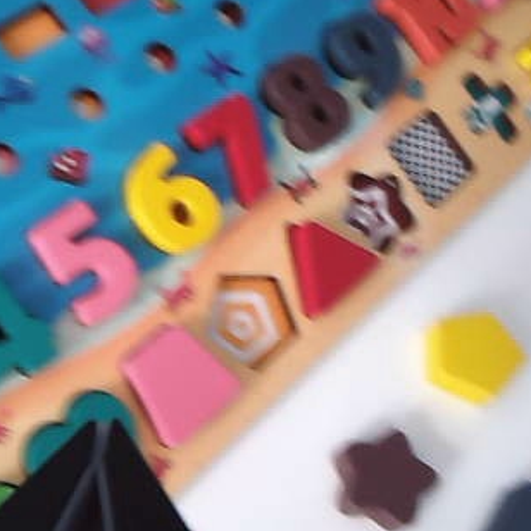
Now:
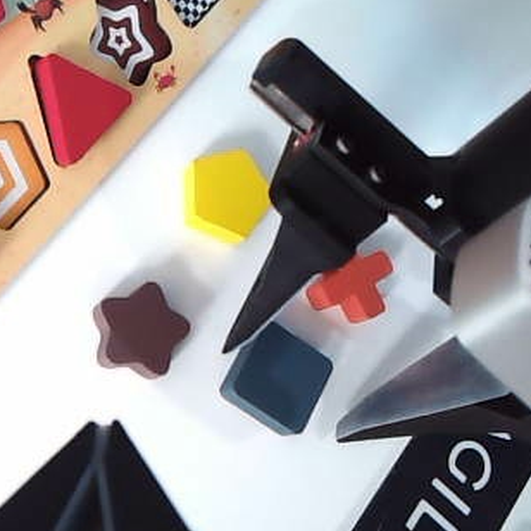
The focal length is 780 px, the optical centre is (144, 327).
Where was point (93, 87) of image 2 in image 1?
[345, 248]
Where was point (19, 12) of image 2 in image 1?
[281, 189]
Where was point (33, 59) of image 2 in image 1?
[290, 226]
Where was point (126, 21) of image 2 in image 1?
[373, 201]
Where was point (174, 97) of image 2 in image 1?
[418, 266]
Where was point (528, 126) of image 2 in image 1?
out of view
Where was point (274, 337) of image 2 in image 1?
out of view
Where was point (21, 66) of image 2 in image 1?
[280, 232]
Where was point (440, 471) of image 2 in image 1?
out of view
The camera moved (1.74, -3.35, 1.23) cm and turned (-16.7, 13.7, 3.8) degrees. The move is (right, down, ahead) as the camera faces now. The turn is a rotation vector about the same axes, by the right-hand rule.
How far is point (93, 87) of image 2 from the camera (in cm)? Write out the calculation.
Match in image 1: (345, 248)
Lens distortion: small
Corrected for the turn = (345, 248) rotated by (16.7, -13.7, -3.8) degrees = (147, 2)
Shift in y = 2 − 87 = -85 px
Pixels from centre = 2 − 327 = -325 px
Depth = (focal length × move down − pixels from centre × move ahead) / shift = (780 × (-3.35) − (-325) × 1.23) / (-85) = (-2613 − (-399.75)) / (-85) = -2213.25 / (-85) = 26.0 cm
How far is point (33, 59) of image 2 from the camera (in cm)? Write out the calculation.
Match in image 1: (290, 226)
Lens distortion: small
Corrected for the turn = (290, 226) rotated by (16.7, -13.7, -3.8) degrees = (89, -23)
Shift in y = -23 − 59 = -82 px
Pixels from centre = -23 − 327 = -350 px
Depth = (focal length × move down − pixels from centre × move ahead) / shift = (780 × (-3.35) − (-350) × 1.23) / (-82) = (-2613 − (-430.5)) / (-82) = -2182.5 / (-82) = 26.6 cm
